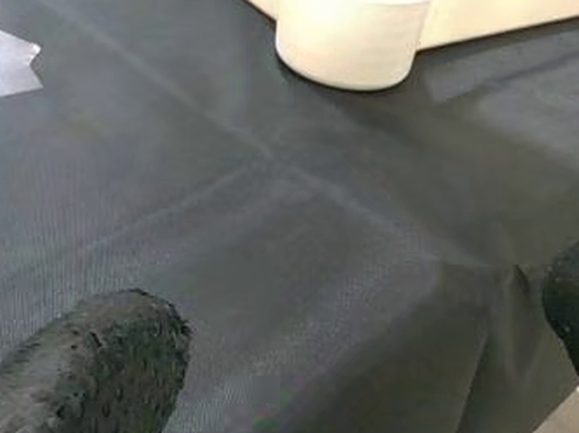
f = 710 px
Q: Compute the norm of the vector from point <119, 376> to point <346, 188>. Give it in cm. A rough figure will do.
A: About 15 centimeters, straight-line.
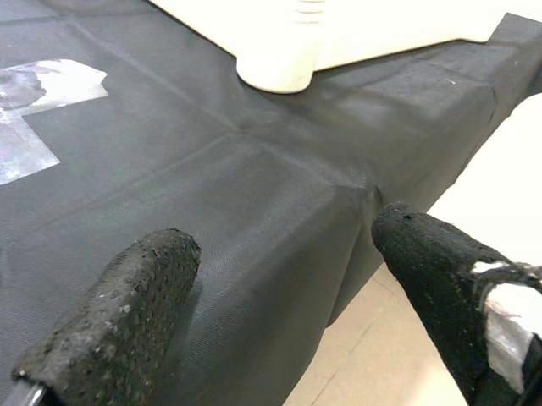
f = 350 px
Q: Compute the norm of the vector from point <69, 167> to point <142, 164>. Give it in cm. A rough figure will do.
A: About 3 centimeters, straight-line.
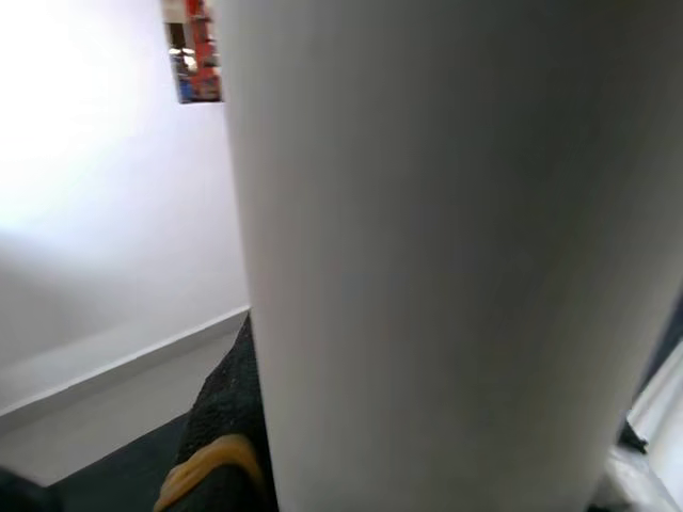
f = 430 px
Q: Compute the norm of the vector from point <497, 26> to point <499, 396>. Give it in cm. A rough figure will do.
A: About 4 centimeters, straight-line.
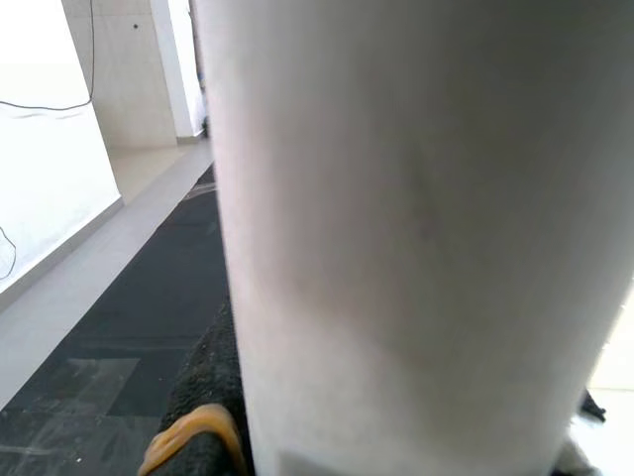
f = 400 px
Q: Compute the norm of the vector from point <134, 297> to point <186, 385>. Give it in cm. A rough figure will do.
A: About 35 centimeters, straight-line.
